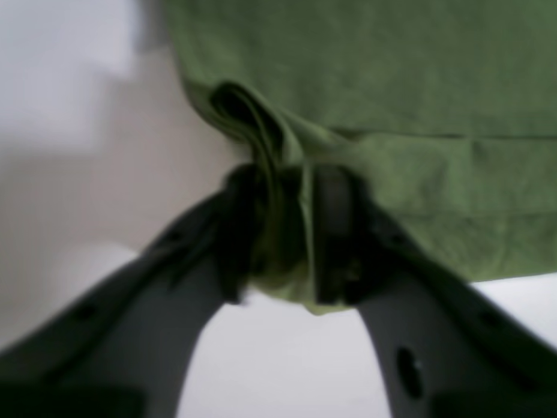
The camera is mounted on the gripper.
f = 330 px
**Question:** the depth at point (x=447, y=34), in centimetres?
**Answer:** approximately 15.5 cm

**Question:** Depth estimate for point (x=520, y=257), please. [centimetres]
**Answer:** approximately 16.5 cm

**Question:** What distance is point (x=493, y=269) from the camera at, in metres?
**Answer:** approximately 0.162 m

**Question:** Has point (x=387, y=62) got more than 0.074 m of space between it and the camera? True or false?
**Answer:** true

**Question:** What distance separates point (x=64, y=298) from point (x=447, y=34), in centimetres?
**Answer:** approximately 21.1 cm

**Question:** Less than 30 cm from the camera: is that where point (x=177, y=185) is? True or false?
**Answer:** true

